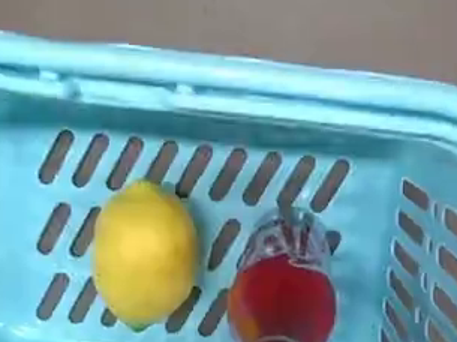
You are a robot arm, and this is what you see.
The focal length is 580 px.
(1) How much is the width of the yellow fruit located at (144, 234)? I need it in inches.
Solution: 2.3 inches
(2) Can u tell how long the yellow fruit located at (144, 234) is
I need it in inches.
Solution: 3.3 inches
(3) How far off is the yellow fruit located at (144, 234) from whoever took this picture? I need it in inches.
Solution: 12.6 inches
